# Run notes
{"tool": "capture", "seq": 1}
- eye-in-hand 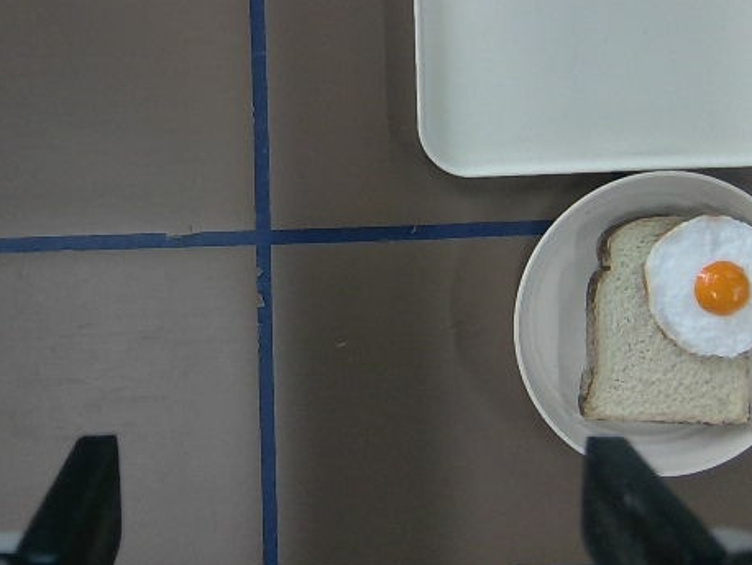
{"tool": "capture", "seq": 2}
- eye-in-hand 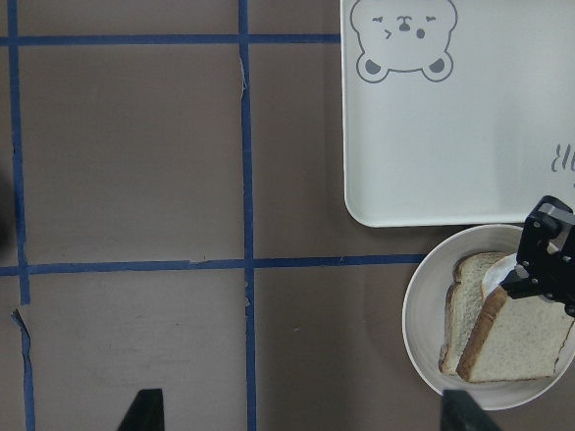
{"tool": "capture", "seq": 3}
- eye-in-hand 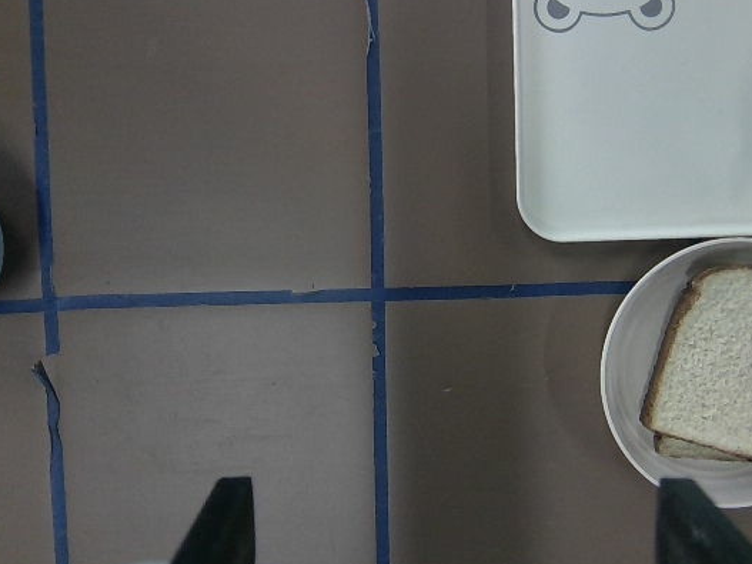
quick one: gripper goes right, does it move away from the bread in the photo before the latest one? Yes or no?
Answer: No
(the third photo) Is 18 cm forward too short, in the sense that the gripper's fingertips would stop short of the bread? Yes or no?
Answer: Yes
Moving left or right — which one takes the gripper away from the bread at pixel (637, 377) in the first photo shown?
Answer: Left
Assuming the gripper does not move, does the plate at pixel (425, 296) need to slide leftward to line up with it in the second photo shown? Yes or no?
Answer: Yes
